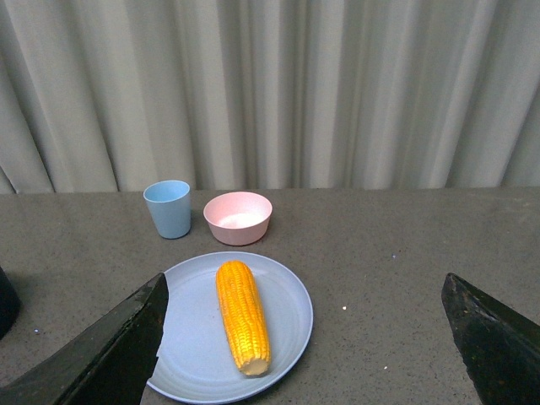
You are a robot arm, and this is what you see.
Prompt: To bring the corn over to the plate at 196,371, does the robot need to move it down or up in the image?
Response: down

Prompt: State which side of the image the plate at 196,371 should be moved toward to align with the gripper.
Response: right

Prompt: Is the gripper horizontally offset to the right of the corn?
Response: yes

